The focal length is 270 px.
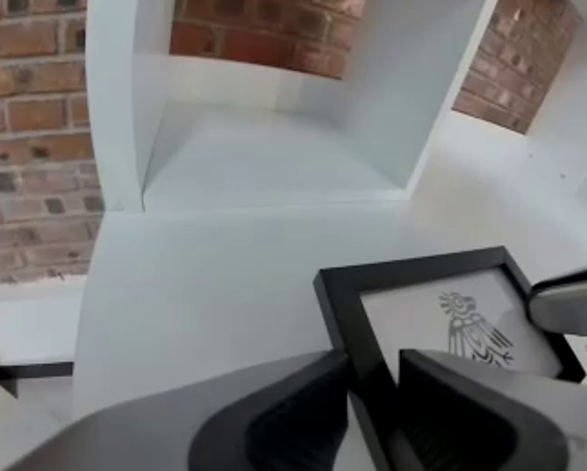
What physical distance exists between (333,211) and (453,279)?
139 millimetres

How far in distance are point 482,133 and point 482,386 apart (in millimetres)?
742

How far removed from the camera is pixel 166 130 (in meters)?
0.301

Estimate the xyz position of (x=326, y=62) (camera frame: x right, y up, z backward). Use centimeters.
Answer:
(4.7, 32.2, -45.7)

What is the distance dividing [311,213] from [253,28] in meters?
0.356

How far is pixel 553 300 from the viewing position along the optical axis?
11.2 centimetres

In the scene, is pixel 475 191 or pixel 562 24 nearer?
pixel 475 191

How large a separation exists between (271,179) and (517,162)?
29.59 inches

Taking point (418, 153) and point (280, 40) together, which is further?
point (280, 40)

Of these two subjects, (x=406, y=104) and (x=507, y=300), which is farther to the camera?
(x=406, y=104)

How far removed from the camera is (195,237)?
206 millimetres

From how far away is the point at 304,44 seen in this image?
16.76 inches

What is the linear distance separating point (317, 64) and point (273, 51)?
85mm

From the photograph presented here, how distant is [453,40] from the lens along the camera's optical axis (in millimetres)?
193

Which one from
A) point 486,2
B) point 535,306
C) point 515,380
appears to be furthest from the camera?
point 486,2

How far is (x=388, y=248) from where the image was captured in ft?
0.751

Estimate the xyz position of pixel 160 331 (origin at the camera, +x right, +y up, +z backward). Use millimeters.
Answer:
(-74, -52, -149)

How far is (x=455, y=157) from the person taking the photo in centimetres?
47.6

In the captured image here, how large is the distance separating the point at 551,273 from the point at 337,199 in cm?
27.7

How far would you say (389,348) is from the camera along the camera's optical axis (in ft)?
0.387

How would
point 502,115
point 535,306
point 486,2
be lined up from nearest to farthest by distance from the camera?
1. point 535,306
2. point 486,2
3. point 502,115

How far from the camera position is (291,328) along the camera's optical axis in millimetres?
161

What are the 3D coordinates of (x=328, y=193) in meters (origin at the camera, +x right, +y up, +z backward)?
(0.032, 0.040, -0.259)
